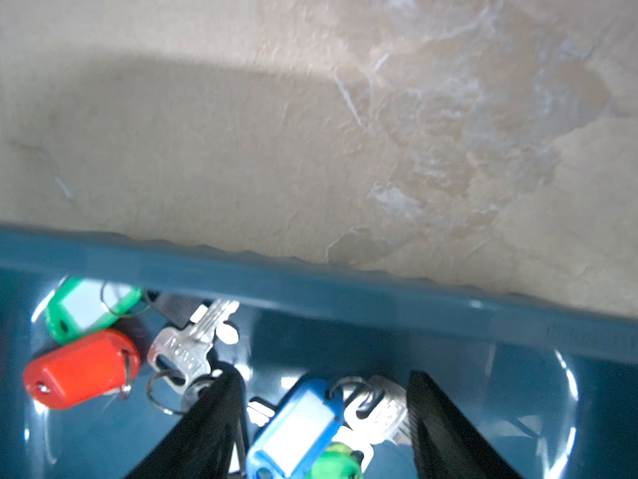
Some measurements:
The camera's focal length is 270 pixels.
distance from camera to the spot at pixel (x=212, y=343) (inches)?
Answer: The camera is 4.2 in from the spot at pixel (x=212, y=343).
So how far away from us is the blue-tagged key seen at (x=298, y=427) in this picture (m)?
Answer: I'd say 0.102 m.
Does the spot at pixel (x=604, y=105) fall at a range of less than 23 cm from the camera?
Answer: Yep.
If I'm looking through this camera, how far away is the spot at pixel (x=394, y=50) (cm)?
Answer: Roughly 9.7 cm.
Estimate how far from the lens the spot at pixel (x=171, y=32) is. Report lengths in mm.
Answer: Somewhere near 100 mm.
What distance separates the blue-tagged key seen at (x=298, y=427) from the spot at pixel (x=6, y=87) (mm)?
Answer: Looks like 166 mm.
